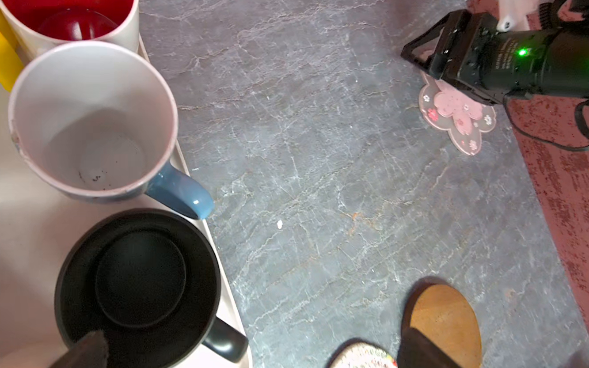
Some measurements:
**Question:** which one is more distant the black mug at (138, 290) or the spot at pixel (218, 195)
(a) the black mug at (138, 290)
(b) the spot at pixel (218, 195)
**Answer:** b

**Question:** How far back from the lens is the spot at pixel (540, 324)?
(a) 10 cm
(b) 5 cm
(c) 22 cm
(d) 47 cm
**Answer:** d

**Question:** Could you work out the distance between the spot at pixel (549, 191) and the black mug at (138, 290)?
(a) 34 cm
(b) 66 cm
**Answer:** b

**Question:** Depth comparison between the spot at pixel (549, 191) and the spot at pixel (571, 317): which is farther?
(a) the spot at pixel (571, 317)
(b) the spot at pixel (549, 191)
**Answer:** b

**Question:** how far the spot at pixel (218, 195) from the spot at pixel (120, 67)
(a) 14 cm
(b) 2 cm
(c) 4 cm
(d) 7 cm
**Answer:** a

**Question:** Measure how much further back the spot at pixel (435, 132) is relative to the spot at pixel (120, 67).
(a) 28 cm
(b) 45 cm
(c) 71 cm
(d) 114 cm
**Answer:** a

